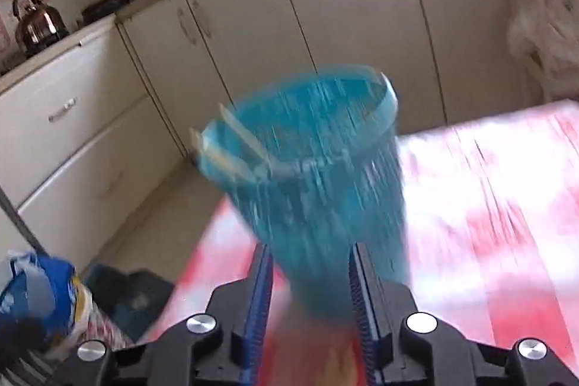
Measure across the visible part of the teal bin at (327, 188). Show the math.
Actual size ≈ 10.1 cm
Edges: (255, 235), (396, 146)
Size in pixels = √((396 − 255)² + (235 − 146)²) = 167 px
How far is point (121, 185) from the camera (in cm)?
128.5
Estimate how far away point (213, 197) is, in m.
1.363
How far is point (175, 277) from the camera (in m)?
1.048
